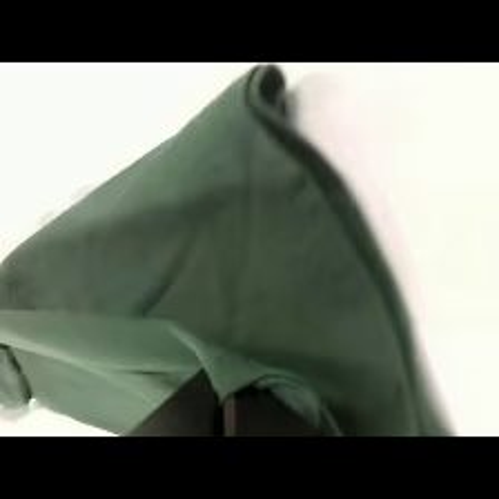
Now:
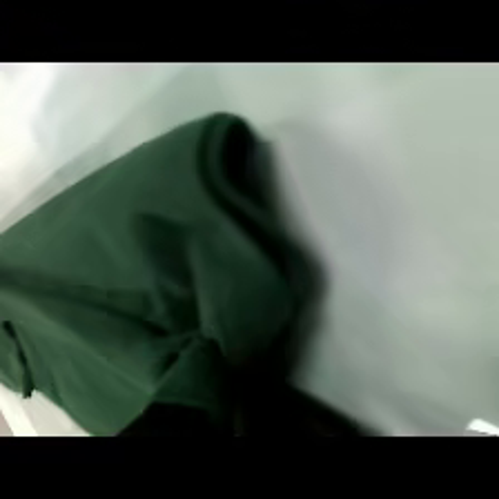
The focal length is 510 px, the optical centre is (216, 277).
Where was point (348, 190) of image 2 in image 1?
[326, 157]
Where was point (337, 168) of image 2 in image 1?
[319, 143]
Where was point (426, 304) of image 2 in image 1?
[377, 230]
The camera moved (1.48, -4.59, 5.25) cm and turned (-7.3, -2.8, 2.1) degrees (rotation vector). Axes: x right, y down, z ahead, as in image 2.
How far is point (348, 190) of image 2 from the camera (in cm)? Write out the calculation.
In image 1: (326, 157)
Lens distortion: small
Without the rotation = (326, 157) rotated by (7.3, 2.8, -2.1) degrees = (351, 79)
Shift in y = 79 - 190 = -111 px
Pixels from centre = 79 - 277 = -198 px
Depth = (focal length * move down - pixels from centre * move ahead) / shift = (510 * (-4.59) - (-198) * 5.25) / (-111) = (-2340.9 - (-1039.5)) / (-111) = -1301.4 / (-111) = 11.7 cm
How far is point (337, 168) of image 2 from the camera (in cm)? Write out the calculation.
In image 1: (319, 143)
Lens distortion: small
Without the rotation = (319, 143) rotated by (7.3, 2.8, -2.1) degrees = (344, 64)
Shift in y = 64 - 168 = -104 px
Pixels from centre = 64 - 277 = -213 px
Depth = (focal length * move down - pixels from centre * move ahead) / shift = (510 * (-4.59) - (-213) * 5.25) / (-104) = (-2340.9 - (-1118.25)) / (-104) = -1222.65 / (-104) = 11.8 cm
